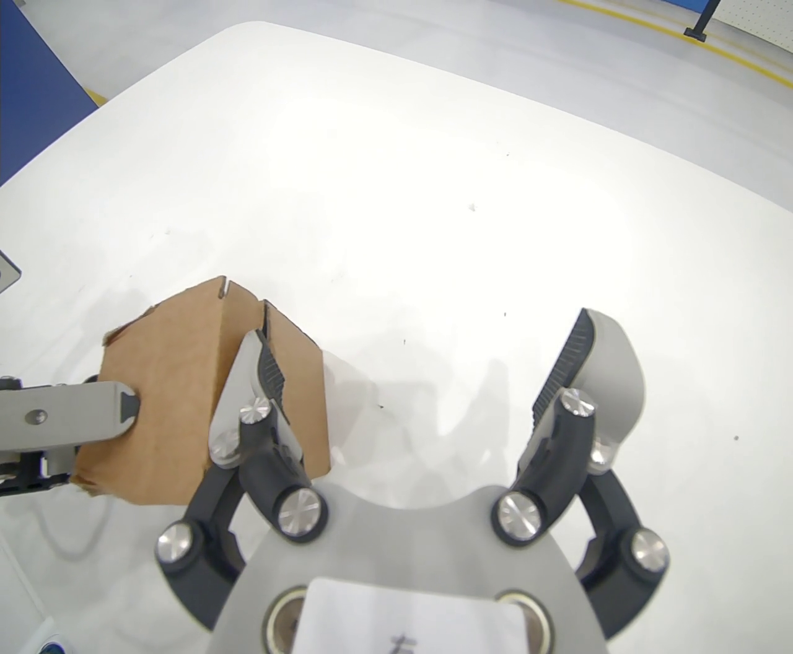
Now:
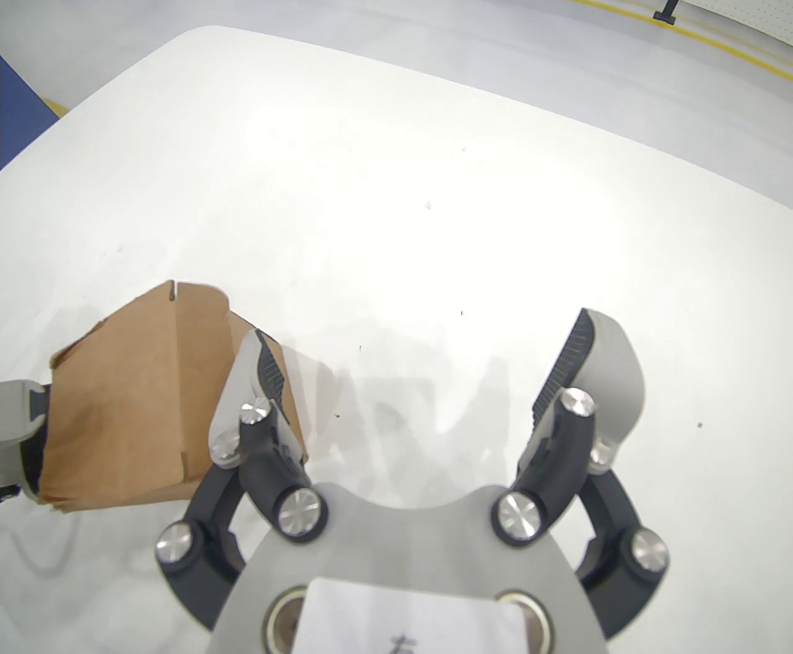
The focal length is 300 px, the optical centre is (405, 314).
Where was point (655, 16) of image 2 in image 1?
[686, 32]
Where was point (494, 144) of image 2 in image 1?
[538, 151]
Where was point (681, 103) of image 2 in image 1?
[710, 120]
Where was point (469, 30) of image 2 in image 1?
[499, 38]
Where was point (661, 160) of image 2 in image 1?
[702, 176]
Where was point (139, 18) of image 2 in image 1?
[174, 12]
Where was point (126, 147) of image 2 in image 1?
[174, 135]
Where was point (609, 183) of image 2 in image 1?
[652, 196]
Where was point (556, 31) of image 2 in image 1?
[586, 43]
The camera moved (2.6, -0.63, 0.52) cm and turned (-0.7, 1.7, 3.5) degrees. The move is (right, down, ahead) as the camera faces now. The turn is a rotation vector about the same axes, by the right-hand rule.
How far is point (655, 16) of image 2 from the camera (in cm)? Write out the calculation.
In image 1: (686, 32)
Lens distortion: too large to triangulate
Depth ≈ 182.3 cm
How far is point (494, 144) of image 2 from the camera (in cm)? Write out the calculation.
In image 1: (538, 151)
Lens distortion: small
With the camera's turn undone = (538, 151) rotated by (0.7, -1.7, -3.5) degrees = (518, 141)
Shift in x = 518 - 494 = 24 px
Pixels from centre = 518 - 405 = 113 px
Depth = (focal length · move right - pixels from centre · move ahead) / shift = (300 · 2.6 - 113 · 0.52) / 24 = (780 - 58.76) / 24 = 721.24 / 24 = 30.1 cm
